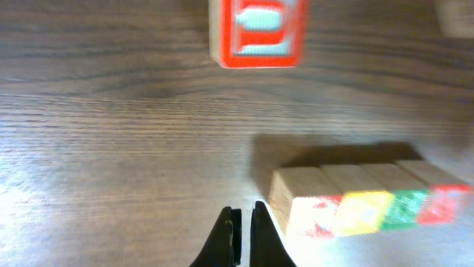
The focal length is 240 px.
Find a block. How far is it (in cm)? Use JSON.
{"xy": [305, 196], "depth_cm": 12.6}
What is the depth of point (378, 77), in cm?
13.8
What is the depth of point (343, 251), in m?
0.20
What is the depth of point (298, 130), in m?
0.14
